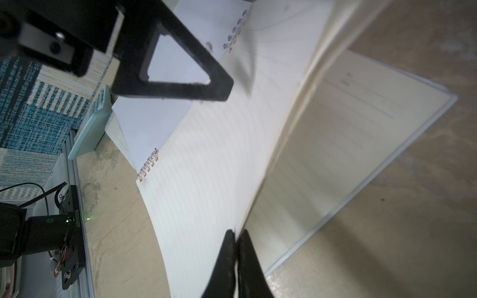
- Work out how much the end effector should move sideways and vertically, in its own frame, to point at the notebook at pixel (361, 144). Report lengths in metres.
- right 0.088 meters; up 0.037 meters
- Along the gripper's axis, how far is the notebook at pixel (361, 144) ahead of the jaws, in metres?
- about 0.045 meters
